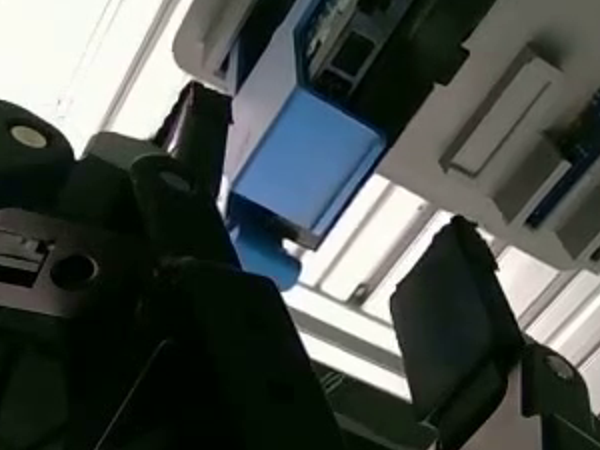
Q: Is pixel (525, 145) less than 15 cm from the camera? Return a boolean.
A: false
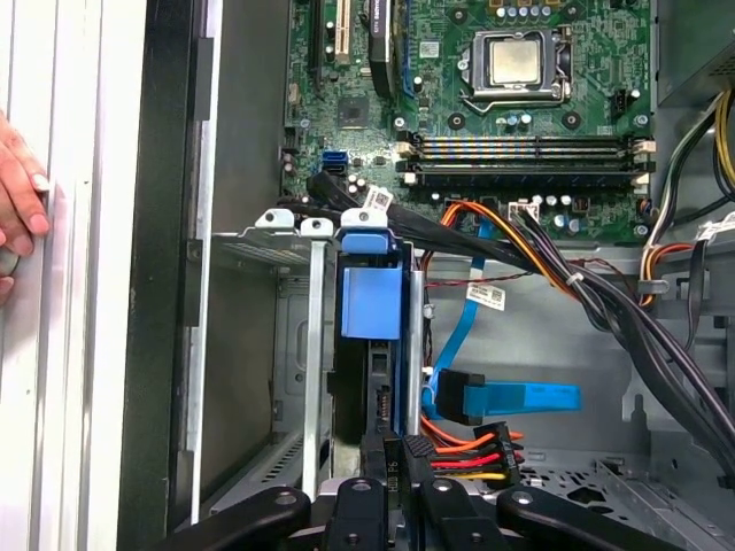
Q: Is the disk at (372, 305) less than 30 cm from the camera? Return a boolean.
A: true
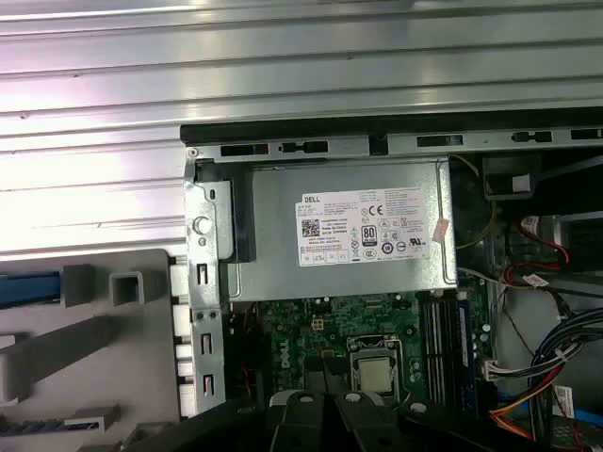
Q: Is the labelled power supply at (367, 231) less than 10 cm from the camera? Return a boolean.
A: false
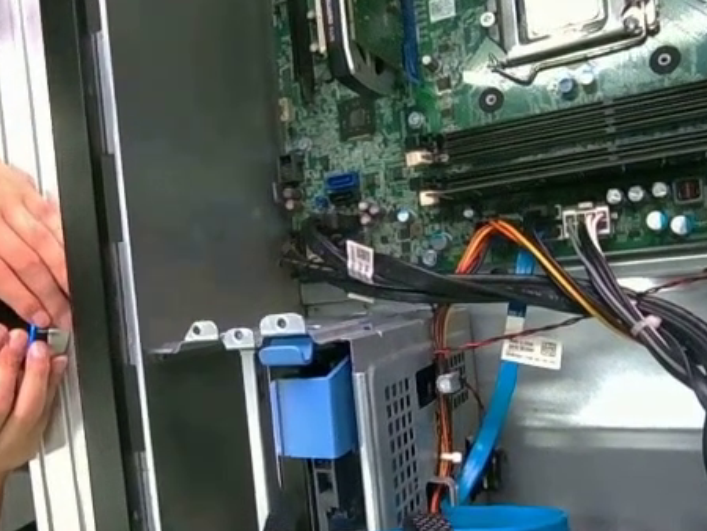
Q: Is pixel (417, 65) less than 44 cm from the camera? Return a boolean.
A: true
